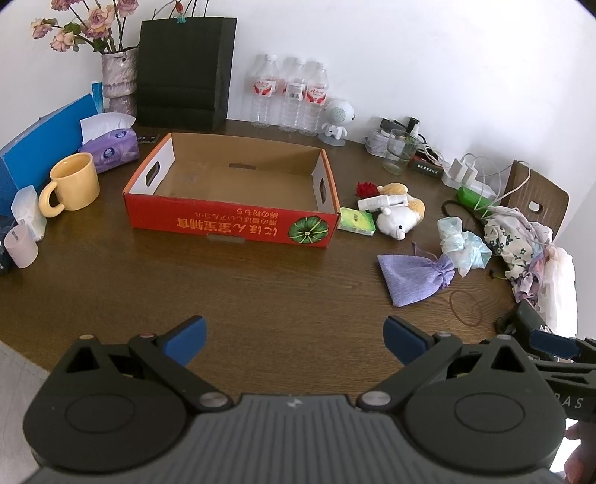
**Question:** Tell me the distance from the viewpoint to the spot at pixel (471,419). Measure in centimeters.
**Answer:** 4.4

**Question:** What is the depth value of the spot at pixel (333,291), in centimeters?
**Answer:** 39.2

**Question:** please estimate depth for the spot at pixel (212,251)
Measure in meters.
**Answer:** 0.402

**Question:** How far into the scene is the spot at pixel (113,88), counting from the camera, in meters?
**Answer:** 0.579

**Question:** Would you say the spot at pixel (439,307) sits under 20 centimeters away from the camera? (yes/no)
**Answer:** No

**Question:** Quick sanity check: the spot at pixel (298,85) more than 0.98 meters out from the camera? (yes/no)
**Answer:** No

